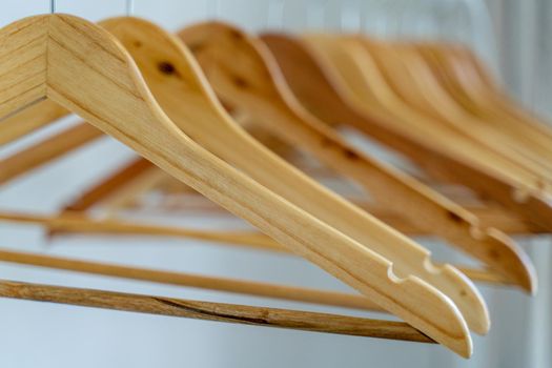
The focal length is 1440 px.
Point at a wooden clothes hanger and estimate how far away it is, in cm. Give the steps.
Position in the image: (322, 140)
Edge pixels: (183, 29), (530, 282)
Apparent span = √((530 − 183)² + (282 − 29)²) = 429 px
Real span ≈ 22.1 cm
Depth = focal length × real span / apparent span = 1440 × 22.1 / 429 = 74.2 cm
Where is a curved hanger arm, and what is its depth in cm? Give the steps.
Position in the image: (274, 166)
Edge pixels: (104, 24), (486, 324)
Apparent span = √((486 − 104)² + (324 − 24)²) = 486 px
Real span ≈ 21.9 cm
Depth = focal length × real span / apparent span = 1440 × 21.9 / 486 = 64.9 cm
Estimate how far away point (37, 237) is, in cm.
98.0
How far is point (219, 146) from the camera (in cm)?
65.1
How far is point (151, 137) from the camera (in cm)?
55.1
